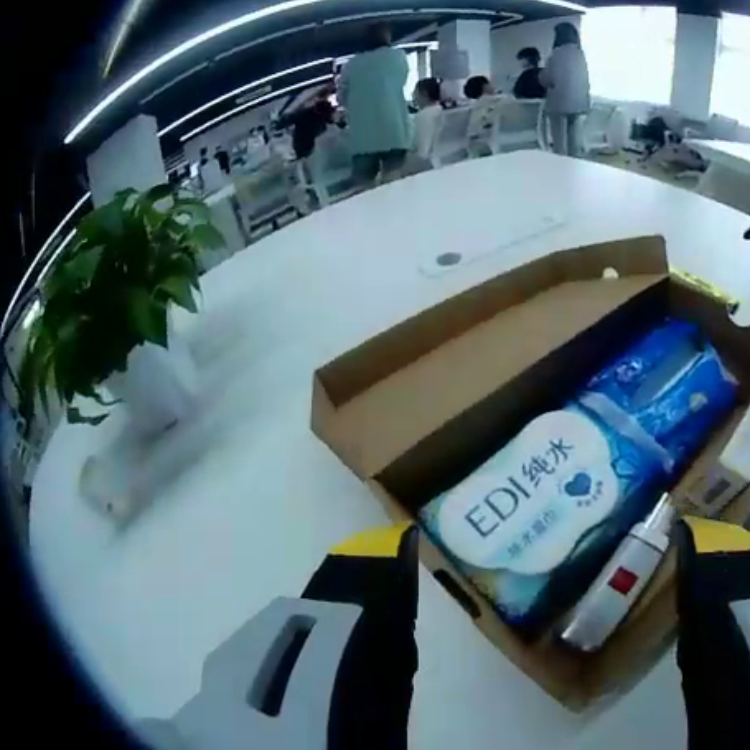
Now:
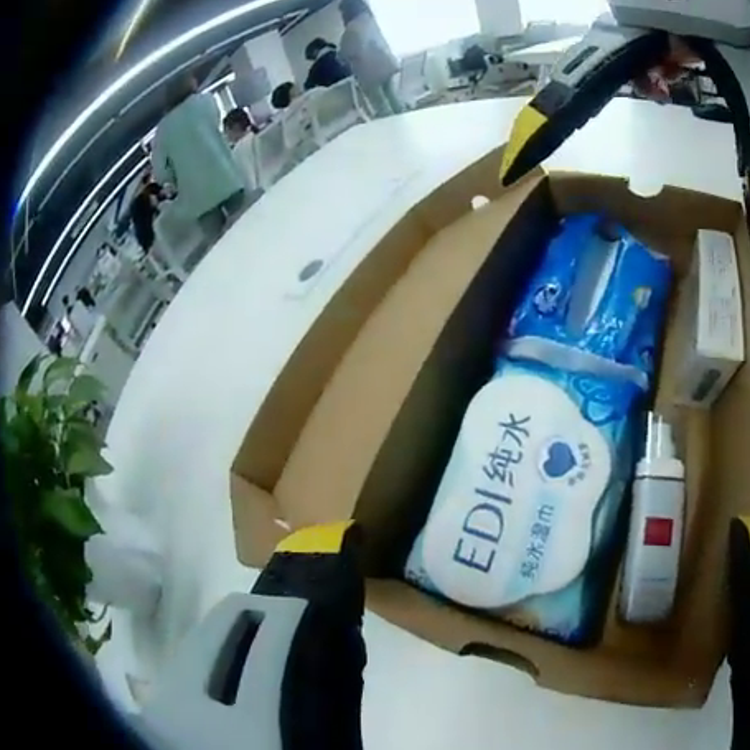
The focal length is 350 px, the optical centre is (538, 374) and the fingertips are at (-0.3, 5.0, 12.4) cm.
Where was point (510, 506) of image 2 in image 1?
[527, 499]
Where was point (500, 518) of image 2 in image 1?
[515, 504]
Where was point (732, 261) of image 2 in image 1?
out of view
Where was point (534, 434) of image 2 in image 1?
[571, 460]
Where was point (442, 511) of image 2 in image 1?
[475, 481]
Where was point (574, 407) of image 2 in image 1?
[608, 456]
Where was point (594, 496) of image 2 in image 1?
[589, 522]
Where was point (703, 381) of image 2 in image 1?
[714, 487]
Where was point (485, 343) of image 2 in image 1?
[567, 383]
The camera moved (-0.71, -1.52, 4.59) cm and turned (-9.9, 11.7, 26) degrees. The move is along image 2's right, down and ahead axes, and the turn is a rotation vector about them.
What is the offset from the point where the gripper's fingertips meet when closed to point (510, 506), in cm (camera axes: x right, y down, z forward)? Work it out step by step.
In image 1: (527, 499)
Lens distortion: small
With the camera's turn undone = (527, 499) rotated by (9.9, -11.7, -26) degrees = (500, 445)
Disparity in y = 445 - 506 = -61 px
Pixels from centre = 445 - 374 = 71 px
Depth = (focal length * move down - pixels from centre * move ahead) / disparity = (350 * (-1.52) - 71 * 4.59) / (-61) = (-532 - 325.89) / (-61) = -857.89 / (-61) = 14.1 cm
Right of the camera ≈ -1.2 cm
Down from the camera ≈ 5.6 cm
Offset = (right, down, depth) - fingertips = (-1.2, 5.6, 14.1) - (-0.3, 5.0, 12.4) = (-0.9, 0.6, 1.7) cm
Would closing now pinch that exact spot? no
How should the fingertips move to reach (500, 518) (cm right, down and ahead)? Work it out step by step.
In image 1: (515, 504)
Lens distortion: small
With the camera's turn undone = (515, 504) rotated by (9.9, -11.7, -26) degrees = (492, 455)
Disparity in y = 455 - 518 = -63 px
Pixels from centre = 455 - 374 = 81 px
Depth = (focal length * move down - pixels from centre * move ahead) / disparity = (350 * (-1.52) - 81 * 4.59) / (-63) = (-532 - 371.79) / (-63) = -903.79 / (-63) = 14.3 cm
Right of the camera ≈ -1.7 cm
Down from the camera ≈ 6.3 cm
Offset = (right, down, depth) - fingertips = (-1.7, 6.3, 14.3) - (-0.3, 5.0, 12.4) = (-1.4, 1.3, 1.9) cm
Would closing now pinch that exact spot? no
